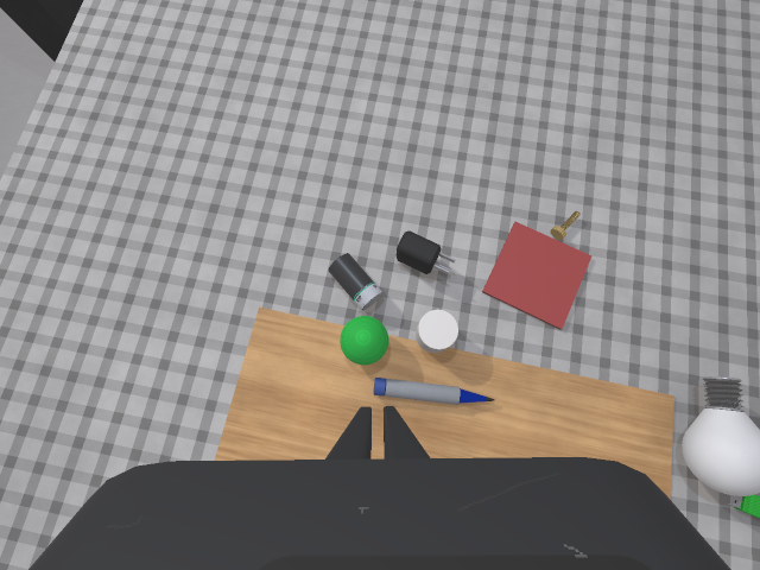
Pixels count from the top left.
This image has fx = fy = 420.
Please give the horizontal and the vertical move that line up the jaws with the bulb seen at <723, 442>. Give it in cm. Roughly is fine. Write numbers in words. Right by twenty-six centimetres and down by thirteen centimetres.
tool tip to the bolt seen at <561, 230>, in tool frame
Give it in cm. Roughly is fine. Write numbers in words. Right by eighteen centimetres, up by one centimetre and forward by twenty-eight centimetres.
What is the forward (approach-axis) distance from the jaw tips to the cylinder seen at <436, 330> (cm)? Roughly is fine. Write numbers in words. Twenty-one centimetres.
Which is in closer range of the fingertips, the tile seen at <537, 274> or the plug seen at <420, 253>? The plug.
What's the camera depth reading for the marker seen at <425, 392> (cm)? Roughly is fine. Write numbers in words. Thirty-six centimetres.
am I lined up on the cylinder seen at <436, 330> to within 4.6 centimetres No.
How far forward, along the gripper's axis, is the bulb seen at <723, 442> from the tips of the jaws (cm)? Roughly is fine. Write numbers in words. Fifteen centimetres.
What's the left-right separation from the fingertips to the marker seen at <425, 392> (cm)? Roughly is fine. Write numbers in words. Right by four centimetres.
